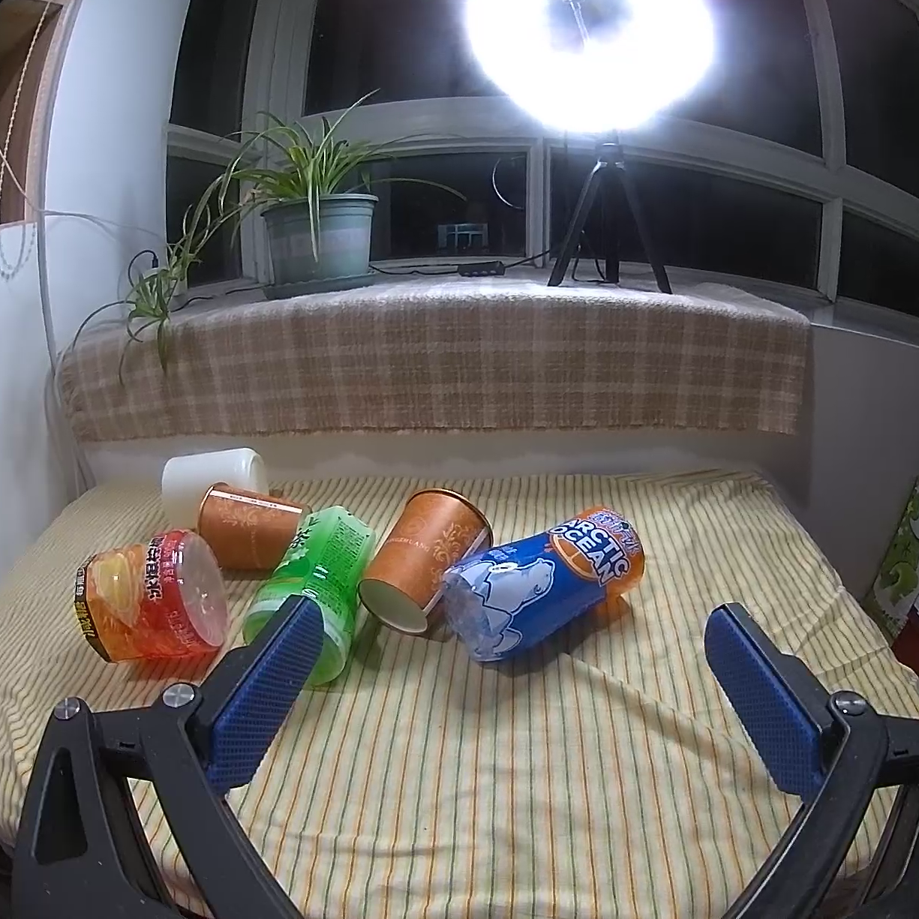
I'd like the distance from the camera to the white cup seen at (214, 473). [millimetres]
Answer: 360
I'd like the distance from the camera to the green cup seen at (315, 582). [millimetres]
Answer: 248
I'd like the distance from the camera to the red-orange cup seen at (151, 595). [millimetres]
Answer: 205
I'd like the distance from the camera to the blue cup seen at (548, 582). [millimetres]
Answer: 259
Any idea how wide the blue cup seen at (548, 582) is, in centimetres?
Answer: 6.0
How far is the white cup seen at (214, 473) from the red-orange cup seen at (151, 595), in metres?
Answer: 0.179
